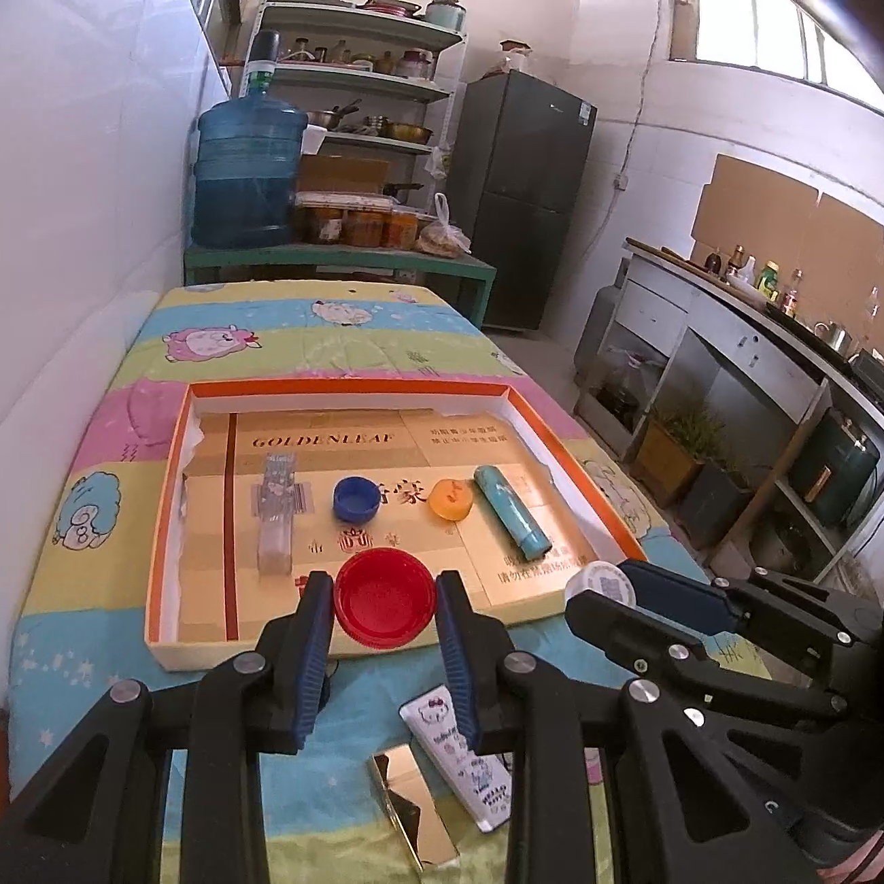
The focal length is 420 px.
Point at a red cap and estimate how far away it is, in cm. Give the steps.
Pixel: (383, 604)
Edge pixels: (384, 547), (384, 649)
Span in pixels = 649 - 547 = 102 px
True span ≈ 3.0 cm
Distance from the camera = focal length * true span / span in pixels = 420 * 3.0 / 102 = 12.4 cm
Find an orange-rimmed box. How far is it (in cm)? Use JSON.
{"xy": [166, 516], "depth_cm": 21.5}
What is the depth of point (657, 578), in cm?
13.8
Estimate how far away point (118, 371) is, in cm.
38.7
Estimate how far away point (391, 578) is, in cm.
12.4
